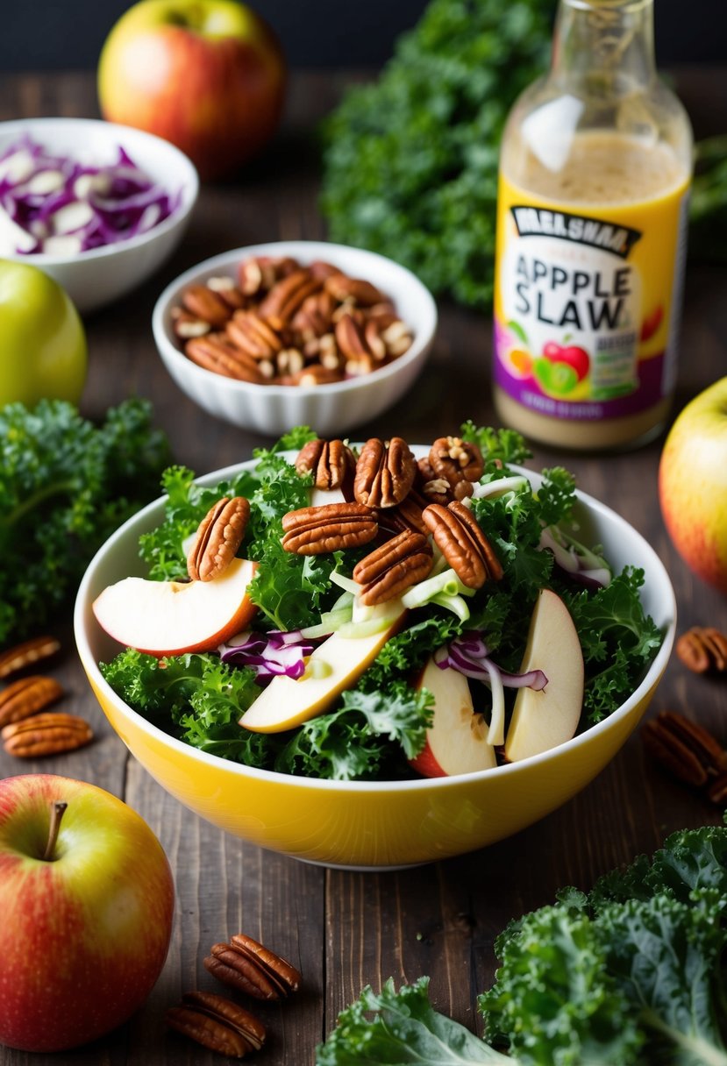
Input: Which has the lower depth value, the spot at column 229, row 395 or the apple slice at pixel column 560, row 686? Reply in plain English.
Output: Comparing how far the spot at column 229, row 395 and the apple slice at pixel column 560, row 686 are from the camera, the nearer is the apple slice at pixel column 560, row 686.
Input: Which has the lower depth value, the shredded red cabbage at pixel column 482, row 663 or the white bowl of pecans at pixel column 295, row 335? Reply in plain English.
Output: Comparing how far the shredded red cabbage at pixel column 482, row 663 and the white bowl of pecans at pixel column 295, row 335 are from the camera, the nearer is the shredded red cabbage.
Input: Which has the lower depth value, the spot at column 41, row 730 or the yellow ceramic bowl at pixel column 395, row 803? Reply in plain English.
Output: Comparing how far the spot at column 41, row 730 and the yellow ceramic bowl at pixel column 395, row 803 are from the camera, the nearer is the yellow ceramic bowl at pixel column 395, row 803.
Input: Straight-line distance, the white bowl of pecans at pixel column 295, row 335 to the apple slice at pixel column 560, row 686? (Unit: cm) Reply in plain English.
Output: The straight-line distance between the white bowl of pecans at pixel column 295, row 335 and the apple slice at pixel column 560, row 686 is 33.9 cm.
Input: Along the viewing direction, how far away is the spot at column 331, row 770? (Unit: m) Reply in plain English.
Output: The distance between the lens and the spot at column 331, row 770 is 0.660 m.
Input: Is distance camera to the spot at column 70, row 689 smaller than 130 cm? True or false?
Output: True.
